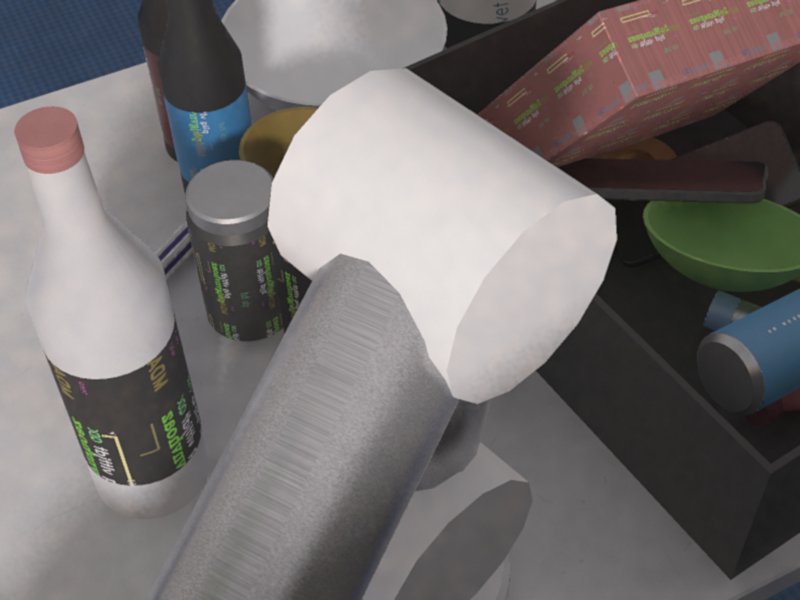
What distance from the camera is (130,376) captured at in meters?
0.696

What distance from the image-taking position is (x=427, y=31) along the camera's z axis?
107.1 cm

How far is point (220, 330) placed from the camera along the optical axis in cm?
89.2

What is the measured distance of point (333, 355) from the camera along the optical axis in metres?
0.519

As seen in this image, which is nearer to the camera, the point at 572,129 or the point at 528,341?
the point at 528,341

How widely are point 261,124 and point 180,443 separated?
25.4 cm

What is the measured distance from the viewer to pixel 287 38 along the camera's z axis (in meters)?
1.104

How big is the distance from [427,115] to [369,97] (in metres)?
0.028

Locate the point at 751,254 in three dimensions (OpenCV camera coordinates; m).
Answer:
(0.241, -0.031, 0.856)

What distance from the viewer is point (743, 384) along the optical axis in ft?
2.404

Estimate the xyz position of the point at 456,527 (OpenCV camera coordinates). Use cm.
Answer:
(2.8, 11.4, 62.6)

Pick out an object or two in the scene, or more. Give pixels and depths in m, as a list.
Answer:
- bottle (109, 332): 0.665 m
- phone (671, 179): 0.865 m

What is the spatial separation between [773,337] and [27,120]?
1.424ft

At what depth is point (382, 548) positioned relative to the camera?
0.528 meters

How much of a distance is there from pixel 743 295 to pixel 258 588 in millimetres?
529

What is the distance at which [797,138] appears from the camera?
0.984m

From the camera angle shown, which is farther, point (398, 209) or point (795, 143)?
point (795, 143)

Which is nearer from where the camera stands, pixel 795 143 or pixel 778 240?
pixel 778 240
